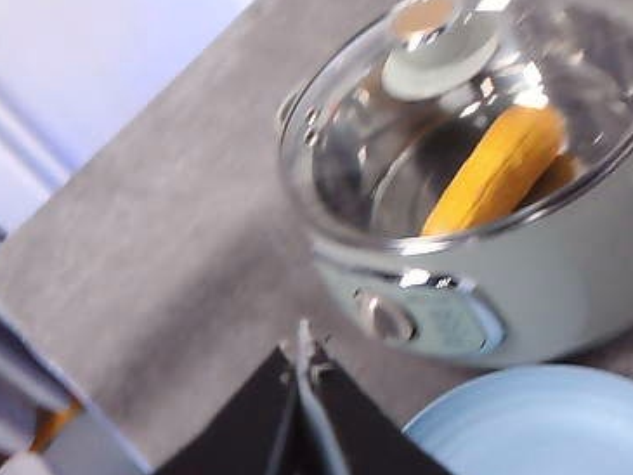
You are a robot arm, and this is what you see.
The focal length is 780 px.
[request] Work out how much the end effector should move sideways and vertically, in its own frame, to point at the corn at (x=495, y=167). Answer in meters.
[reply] The alignment correction needed for the corn at (x=495, y=167) in the gripper's own frame is 0.122 meters to the right and 0.077 meters down.
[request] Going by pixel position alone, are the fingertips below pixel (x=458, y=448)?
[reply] No.
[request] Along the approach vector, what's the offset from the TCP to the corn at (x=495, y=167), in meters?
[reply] For the fingertips to be even with the corn at (x=495, y=167), the arm must advance 0.348 meters.
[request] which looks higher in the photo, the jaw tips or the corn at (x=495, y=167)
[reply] In the photo, the corn at (x=495, y=167) appears higher than the jaw tips.
